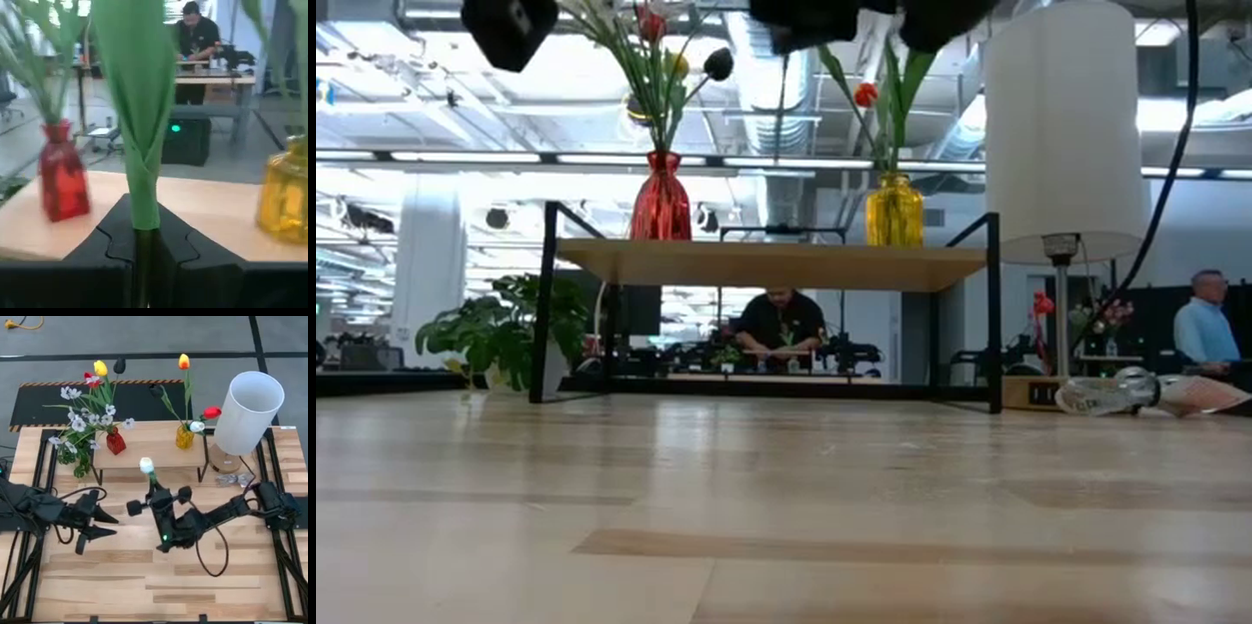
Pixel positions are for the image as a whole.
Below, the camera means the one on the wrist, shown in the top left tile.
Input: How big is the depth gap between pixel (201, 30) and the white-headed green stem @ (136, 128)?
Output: 9.9 ft
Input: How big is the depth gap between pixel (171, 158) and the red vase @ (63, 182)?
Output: 8.7 ft
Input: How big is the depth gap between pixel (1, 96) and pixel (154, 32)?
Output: 13.7 ft
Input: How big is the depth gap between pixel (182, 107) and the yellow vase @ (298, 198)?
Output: 8.5 ft
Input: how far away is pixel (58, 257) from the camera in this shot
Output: 0.8 ft
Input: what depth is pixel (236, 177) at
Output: 8.8 ft
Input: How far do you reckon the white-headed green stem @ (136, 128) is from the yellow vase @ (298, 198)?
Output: 0.8 ft
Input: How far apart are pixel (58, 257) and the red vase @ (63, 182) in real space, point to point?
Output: 0.3 ft
